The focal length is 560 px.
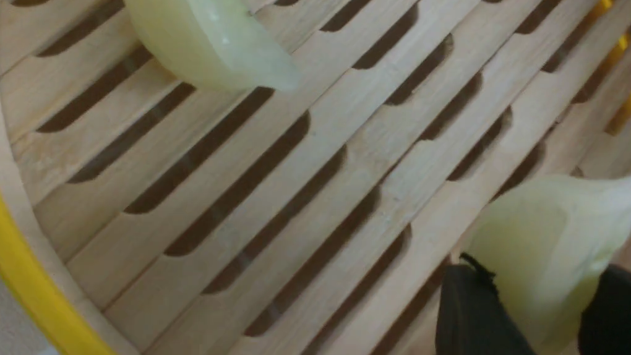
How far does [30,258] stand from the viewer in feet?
0.323

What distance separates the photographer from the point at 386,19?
16.7 centimetres

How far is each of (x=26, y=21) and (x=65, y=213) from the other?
1.89 inches

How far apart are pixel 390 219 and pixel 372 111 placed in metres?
0.032

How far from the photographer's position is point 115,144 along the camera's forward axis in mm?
143

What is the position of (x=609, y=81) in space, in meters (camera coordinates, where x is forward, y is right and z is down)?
(0.189, 0.099, -0.032)

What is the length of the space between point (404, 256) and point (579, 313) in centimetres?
5.5

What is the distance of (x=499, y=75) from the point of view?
0.177 metres

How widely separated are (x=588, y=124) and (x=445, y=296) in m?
0.104

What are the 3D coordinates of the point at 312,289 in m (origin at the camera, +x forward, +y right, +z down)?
(0.150, -0.001, 0.030)

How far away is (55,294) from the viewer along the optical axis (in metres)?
0.099

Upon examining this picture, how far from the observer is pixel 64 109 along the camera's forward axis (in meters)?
0.141

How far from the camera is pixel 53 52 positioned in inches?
5.52

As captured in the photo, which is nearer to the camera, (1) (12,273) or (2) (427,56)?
(1) (12,273)

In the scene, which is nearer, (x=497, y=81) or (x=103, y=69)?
(x=103, y=69)

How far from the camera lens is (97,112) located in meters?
0.141

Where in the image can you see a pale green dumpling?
(560,216)

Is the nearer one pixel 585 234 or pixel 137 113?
pixel 585 234
